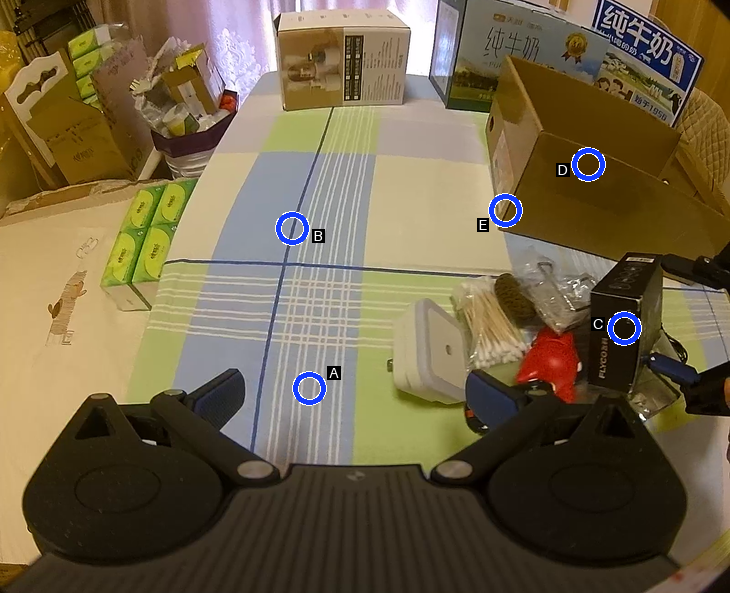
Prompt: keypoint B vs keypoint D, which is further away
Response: Keypoint B is the more distant one.

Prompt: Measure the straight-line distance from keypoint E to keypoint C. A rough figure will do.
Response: Approximately 0.17 meters.

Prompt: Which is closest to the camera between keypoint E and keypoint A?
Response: Keypoint A, by the look of it.

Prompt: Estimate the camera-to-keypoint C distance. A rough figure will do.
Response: That's 0.18 meters.

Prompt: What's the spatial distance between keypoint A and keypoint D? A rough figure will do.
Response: It comes to 0.30 meters.

